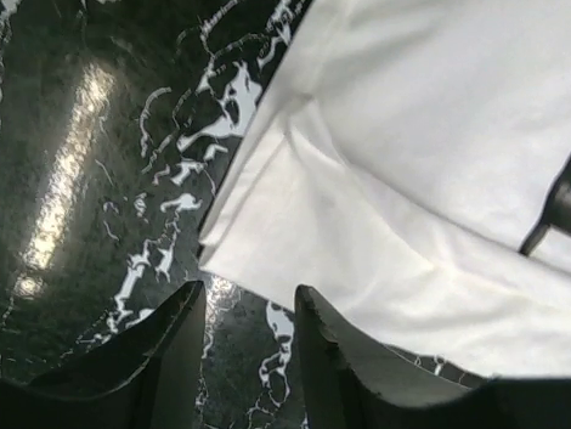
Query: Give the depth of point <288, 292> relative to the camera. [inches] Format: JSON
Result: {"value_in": 11.5}
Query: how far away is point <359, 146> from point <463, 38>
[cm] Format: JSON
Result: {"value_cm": 8.0}
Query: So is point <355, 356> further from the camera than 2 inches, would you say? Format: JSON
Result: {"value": true}
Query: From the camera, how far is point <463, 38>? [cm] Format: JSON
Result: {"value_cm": 26.9}
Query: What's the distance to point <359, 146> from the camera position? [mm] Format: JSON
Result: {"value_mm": 277}
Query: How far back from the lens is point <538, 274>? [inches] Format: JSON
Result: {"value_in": 12.8}
